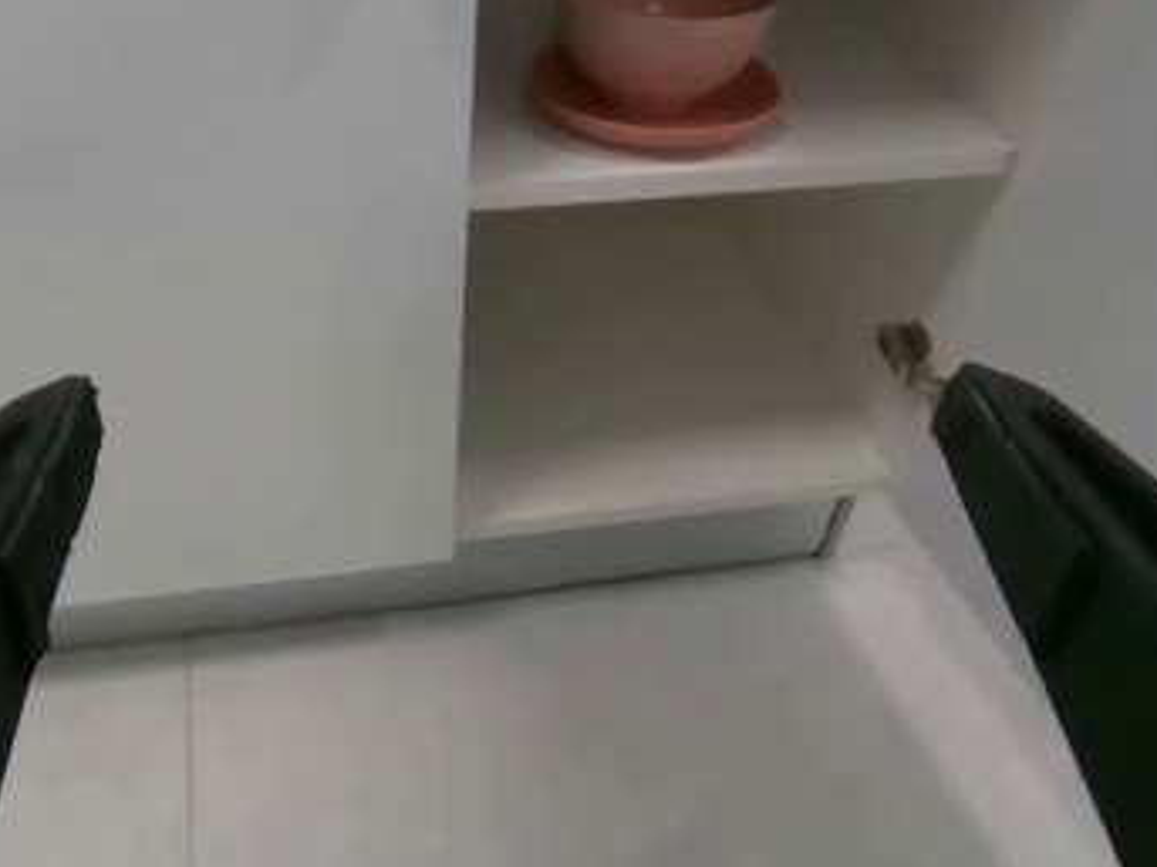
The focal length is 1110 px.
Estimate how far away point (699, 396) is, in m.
0.91
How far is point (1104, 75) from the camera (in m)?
0.62
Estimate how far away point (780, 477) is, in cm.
84.7
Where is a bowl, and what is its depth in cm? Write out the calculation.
Pixel: (659, 42)
Opposite edges: (561, 30), (764, 30)
Size in the image = 764 - 561 = 203 px
Physical size ~ 12.2 cm
Depth = focal length * physical size / size in the image = 1110 * 12.2 / 203 = 66.7 cm
